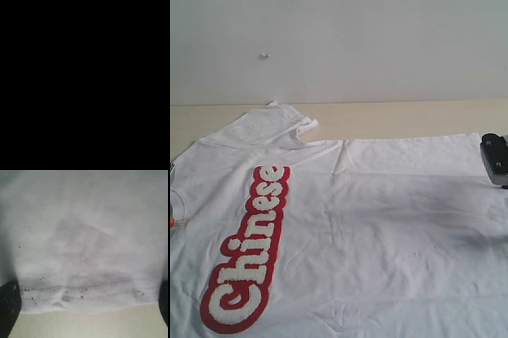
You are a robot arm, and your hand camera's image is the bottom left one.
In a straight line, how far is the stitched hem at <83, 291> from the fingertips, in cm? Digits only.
0.6

